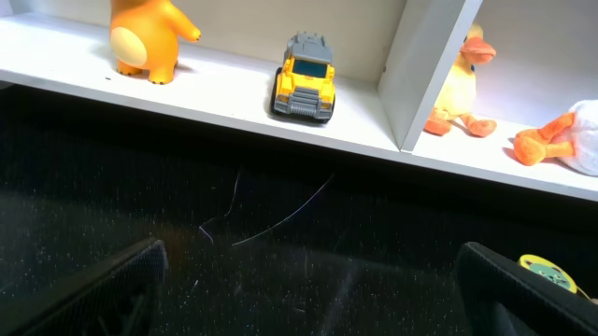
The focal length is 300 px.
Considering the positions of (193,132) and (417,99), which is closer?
(417,99)

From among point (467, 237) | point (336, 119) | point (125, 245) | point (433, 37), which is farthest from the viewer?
point (467, 237)

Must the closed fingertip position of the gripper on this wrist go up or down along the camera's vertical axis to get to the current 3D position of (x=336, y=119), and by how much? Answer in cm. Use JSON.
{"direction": "up", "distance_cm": 9.0}

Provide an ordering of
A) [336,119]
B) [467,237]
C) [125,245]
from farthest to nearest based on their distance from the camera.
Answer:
[467,237] → [336,119] → [125,245]

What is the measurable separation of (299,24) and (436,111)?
216 millimetres

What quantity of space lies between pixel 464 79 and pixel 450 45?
0.382 ft

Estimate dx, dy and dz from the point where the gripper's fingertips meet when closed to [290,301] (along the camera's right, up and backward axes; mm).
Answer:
(-2, -75, -154)

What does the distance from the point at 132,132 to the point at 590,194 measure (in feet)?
1.762

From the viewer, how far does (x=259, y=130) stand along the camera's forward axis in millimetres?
300

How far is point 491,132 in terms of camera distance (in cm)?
36.5

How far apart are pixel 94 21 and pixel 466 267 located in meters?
0.550

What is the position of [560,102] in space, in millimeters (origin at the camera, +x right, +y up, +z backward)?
(368, 92, -413)

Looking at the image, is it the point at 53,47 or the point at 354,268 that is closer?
the point at 354,268

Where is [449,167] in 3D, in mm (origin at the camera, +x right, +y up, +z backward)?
(162, 1, -311)

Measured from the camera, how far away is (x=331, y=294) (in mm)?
264

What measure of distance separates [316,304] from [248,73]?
0.289 meters

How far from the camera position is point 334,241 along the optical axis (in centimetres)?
31.5

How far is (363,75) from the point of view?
1.460ft

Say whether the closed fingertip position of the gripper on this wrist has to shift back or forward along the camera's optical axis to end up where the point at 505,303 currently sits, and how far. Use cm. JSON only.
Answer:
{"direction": "back", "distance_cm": 2.6}

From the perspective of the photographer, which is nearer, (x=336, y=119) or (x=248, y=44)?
(x=336, y=119)

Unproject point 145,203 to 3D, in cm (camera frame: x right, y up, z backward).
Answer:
(-15.0, -3.6, -30.9)

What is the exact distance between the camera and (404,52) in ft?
1.164

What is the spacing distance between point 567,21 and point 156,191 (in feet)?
1.708

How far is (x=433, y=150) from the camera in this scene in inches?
12.58

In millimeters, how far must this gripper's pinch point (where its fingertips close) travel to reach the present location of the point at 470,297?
52

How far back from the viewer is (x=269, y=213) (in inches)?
13.07

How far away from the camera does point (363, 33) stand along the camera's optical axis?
41.3 centimetres
